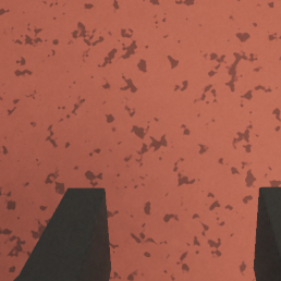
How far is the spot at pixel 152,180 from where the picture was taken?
19.4 cm
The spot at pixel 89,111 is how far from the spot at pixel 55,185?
3.2 cm
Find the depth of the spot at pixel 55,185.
20.0 cm
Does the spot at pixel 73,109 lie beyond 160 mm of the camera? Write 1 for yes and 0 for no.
1
